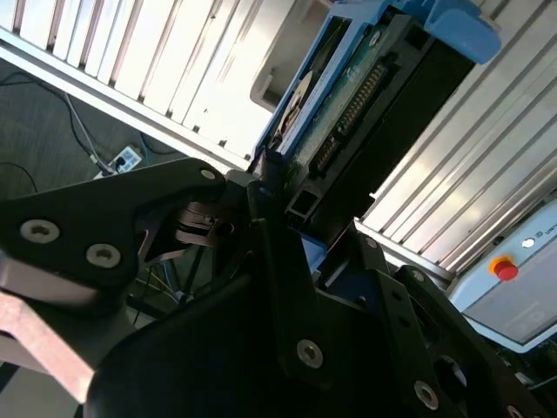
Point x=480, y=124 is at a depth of 453 millimetres.
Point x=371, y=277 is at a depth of 108 millimetres.
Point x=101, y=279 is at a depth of 67 millimetres.
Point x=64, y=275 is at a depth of 64 millimetres.
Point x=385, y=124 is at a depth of 107 millimetres.
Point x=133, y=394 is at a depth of 55 millimetres.
